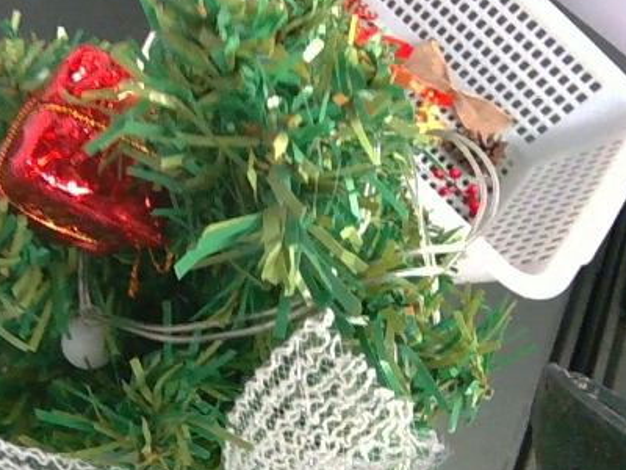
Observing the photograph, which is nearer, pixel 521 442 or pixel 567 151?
pixel 521 442

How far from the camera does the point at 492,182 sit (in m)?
0.554

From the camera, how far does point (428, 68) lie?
56.1cm

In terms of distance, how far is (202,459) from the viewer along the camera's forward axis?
134mm

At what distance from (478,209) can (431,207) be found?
0.157 meters

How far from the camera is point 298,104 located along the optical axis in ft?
0.305

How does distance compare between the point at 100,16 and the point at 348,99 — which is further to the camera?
the point at 100,16

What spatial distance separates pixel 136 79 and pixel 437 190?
440mm

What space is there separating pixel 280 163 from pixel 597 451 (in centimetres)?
5.7

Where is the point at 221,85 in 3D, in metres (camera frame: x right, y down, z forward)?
(-0.014, -0.022, 0.090)

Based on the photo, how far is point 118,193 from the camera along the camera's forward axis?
12.3cm

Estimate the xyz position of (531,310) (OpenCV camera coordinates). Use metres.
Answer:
(0.174, 0.060, 0.519)

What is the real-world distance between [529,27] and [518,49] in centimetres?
2.0

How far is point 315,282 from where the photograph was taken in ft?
0.377

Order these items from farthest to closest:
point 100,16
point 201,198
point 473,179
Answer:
point 473,179
point 100,16
point 201,198

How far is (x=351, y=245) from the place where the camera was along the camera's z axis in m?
0.122

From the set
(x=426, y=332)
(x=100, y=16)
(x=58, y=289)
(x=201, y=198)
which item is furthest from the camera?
(x=100, y=16)

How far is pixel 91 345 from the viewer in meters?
0.161

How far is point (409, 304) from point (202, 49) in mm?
68

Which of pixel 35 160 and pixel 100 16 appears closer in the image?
pixel 35 160

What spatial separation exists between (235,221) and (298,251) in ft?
0.073

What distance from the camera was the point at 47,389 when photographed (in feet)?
0.509

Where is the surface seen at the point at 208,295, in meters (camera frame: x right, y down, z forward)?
(-0.024, 0.013, 0.138)
